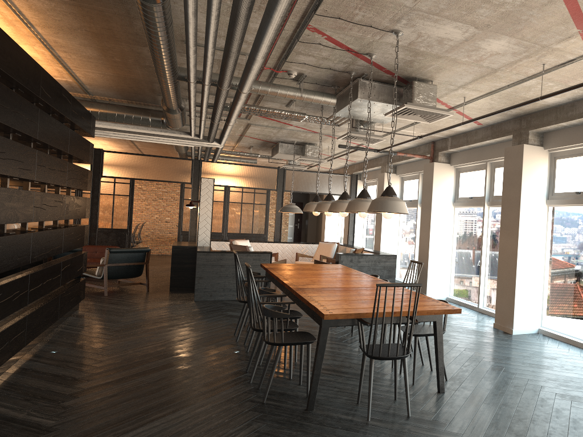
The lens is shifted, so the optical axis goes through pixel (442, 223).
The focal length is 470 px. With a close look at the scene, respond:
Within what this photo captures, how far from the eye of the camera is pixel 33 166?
14.2ft

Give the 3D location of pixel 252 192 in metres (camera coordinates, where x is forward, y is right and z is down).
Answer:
(13.05, -5.22, -0.85)

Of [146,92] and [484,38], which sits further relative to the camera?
[146,92]

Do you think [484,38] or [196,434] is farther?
[484,38]

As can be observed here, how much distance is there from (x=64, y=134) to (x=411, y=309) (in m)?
4.54

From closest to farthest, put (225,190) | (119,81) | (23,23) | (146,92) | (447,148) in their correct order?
1. (23,23)
2. (119,81)
3. (146,92)
4. (447,148)
5. (225,190)

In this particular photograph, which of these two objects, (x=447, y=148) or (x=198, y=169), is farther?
(x=198, y=169)

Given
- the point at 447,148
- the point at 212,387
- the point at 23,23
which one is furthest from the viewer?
the point at 447,148

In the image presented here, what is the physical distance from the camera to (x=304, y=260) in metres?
12.0

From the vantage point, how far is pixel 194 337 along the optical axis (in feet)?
18.2

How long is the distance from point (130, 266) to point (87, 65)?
157 inches

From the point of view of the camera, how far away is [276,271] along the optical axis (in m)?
5.90

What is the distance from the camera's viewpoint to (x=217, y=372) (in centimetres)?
437

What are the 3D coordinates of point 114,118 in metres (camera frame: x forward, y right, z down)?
(7.09, -4.90, -1.57)

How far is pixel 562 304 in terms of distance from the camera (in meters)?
6.54

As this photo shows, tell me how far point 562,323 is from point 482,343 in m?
1.26

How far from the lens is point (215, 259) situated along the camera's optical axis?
792 centimetres

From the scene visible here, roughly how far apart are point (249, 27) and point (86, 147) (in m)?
3.88

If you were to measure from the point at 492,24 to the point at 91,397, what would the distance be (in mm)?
4272

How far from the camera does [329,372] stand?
14.9 ft

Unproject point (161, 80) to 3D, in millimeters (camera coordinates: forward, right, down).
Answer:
(4856, -2879, -1465)

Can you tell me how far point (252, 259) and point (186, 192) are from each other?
5519 mm

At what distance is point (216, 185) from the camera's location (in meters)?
11.7
